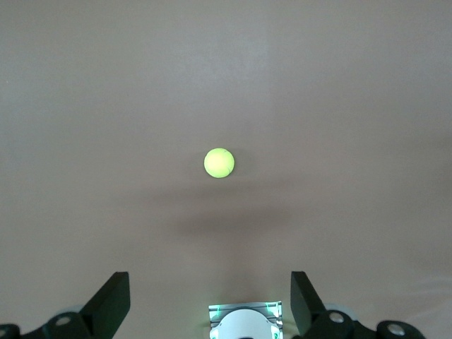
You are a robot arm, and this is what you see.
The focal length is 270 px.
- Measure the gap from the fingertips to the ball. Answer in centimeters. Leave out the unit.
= 43.4
